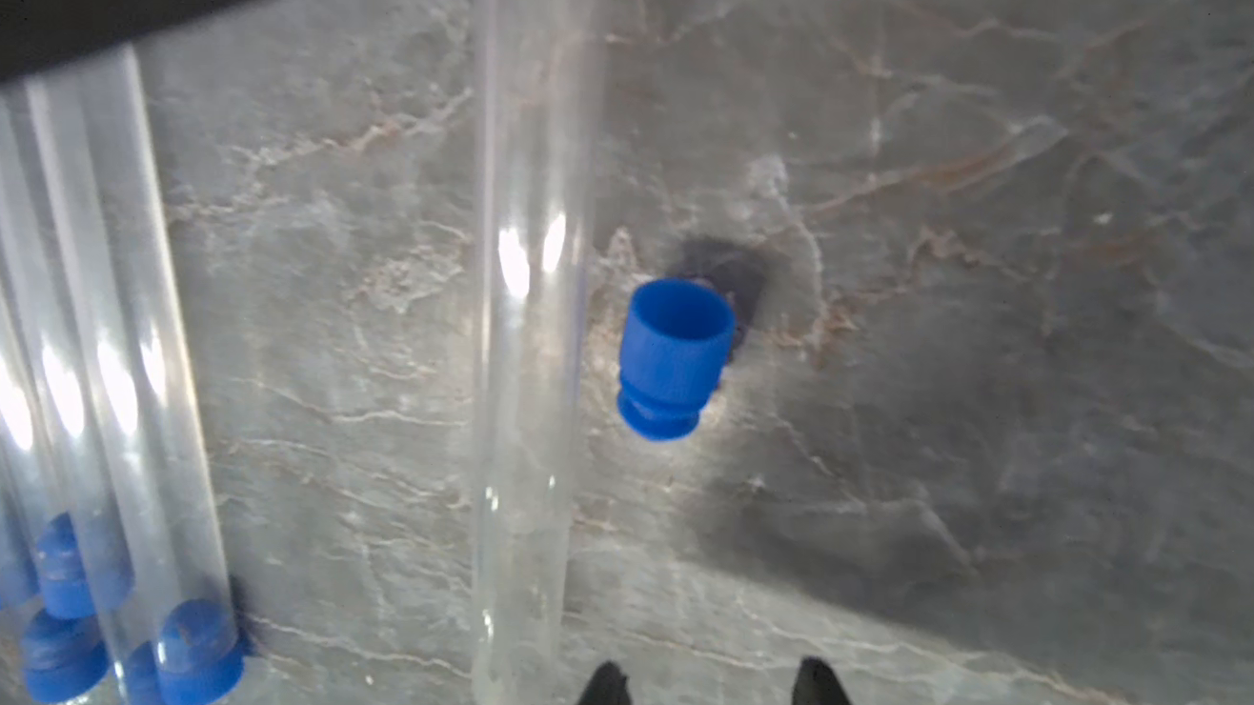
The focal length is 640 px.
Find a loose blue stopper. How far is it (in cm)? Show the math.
Pixel: (671, 359)
Opposite edges: (620, 349), (723, 371)
Size in the image = sqrt((723 - 620)^2 + (371 - 349)^2) = 105 px
Actual size ≈ 1.5 cm
Depth = focal length * actual size / size in the image = 640 * 1.5 / 105 = 9.1 cm
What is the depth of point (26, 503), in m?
0.153
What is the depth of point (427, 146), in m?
0.102
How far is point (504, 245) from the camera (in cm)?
10.3
